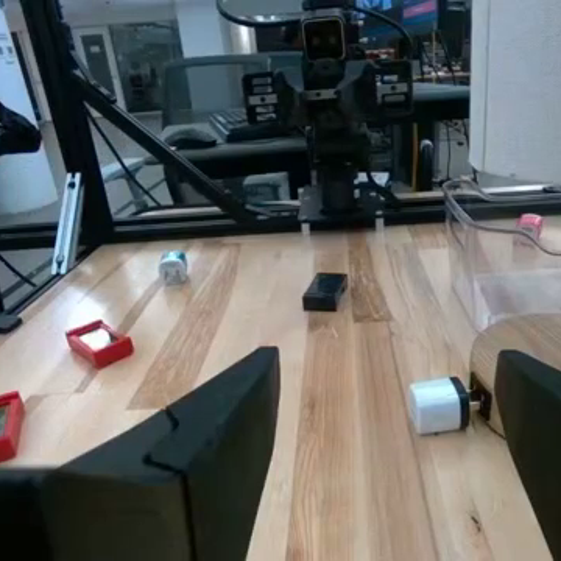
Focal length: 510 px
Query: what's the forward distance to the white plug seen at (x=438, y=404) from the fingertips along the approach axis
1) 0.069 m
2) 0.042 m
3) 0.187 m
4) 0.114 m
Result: 3
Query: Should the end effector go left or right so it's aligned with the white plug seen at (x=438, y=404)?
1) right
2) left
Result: 1
